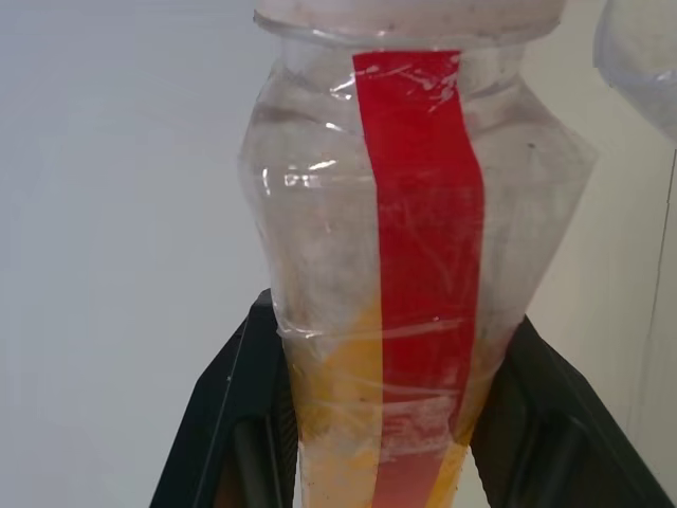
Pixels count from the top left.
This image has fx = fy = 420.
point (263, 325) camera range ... 2.7 inches
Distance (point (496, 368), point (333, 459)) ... 1.3 inches
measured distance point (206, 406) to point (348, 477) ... 1.2 inches
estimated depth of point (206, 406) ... 2.4 inches
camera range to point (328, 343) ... 2.5 inches
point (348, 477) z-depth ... 2.9 inches
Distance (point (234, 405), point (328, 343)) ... 0.6 inches
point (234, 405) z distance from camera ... 2.4 inches
